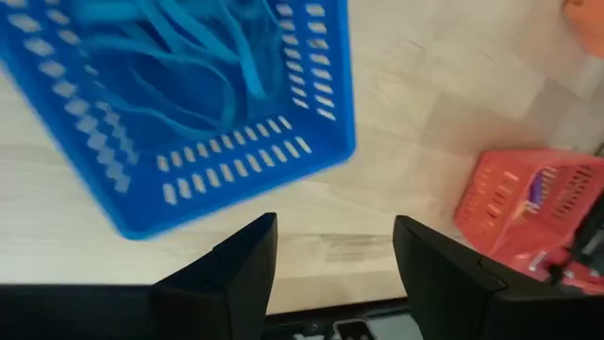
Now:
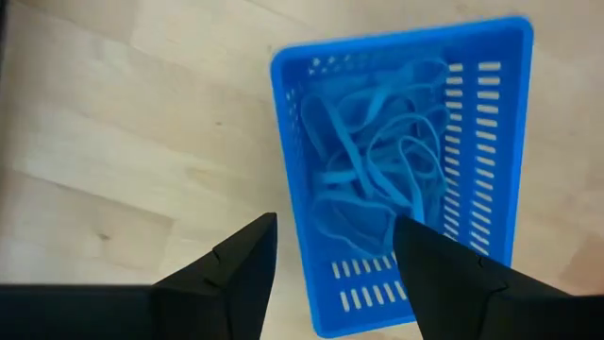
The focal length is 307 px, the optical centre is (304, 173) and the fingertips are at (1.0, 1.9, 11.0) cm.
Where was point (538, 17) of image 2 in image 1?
out of view
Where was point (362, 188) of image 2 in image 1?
[160, 34]
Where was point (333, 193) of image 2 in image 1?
[117, 41]
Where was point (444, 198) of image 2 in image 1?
[284, 52]
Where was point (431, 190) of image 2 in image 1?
[265, 40]
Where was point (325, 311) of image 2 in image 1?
[131, 210]
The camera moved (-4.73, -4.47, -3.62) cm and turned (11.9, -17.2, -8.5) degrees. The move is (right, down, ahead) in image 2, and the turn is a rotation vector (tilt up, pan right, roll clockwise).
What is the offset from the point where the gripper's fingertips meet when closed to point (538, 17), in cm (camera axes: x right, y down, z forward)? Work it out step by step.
Same point in image 1: out of view, so can't triangulate
Estimated depth ≈ 19.9 cm
Right of the camera ≈ 15.4 cm
Down from the camera ≈ -10.3 cm
From the fingertips = (right, down, depth) − fingertips = (15.4, -10.3, 19.9) − (1.0, 1.9, 11.0) = (14.4, -12.2, 8.9) cm
Between the fingers? no
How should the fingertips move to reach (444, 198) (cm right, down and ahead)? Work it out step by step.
Same point in image 1: (284, 52)
Lens distortion: small
With the camera's turn undone = (284, 52) rotated by (-11.9, 17.2, 8.5) degrees = (389, 124)
Shift in y = 124 − 198 = -74 px
Pixels from centre = 124 − 173 = -49 px
Depth = (focal length × move down − pixels from centre × move ahead) / shift = (307 × (-4.47) − (-49) × (-3.62)) / (-74) = (-1372.29 − 177.38) / (-74) = -1549.67 / (-74) = 20.9 cm
Right of the camera = (x − centre x) × depth / focal length = (444 − 304) × 20.9 / 307 = 9.5 cm
Down from the camera = (y − centre y) × depth / focal length = (198 − 173) × 20.9 / 307 = 1.7 cm
From the fingertips = (right, down, depth) − fingertips = (9.5, 1.7, 20.9) − (1.0, 1.9, 11.0) = (8.5, -0.2, 9.9) cm
Between the fingers? no
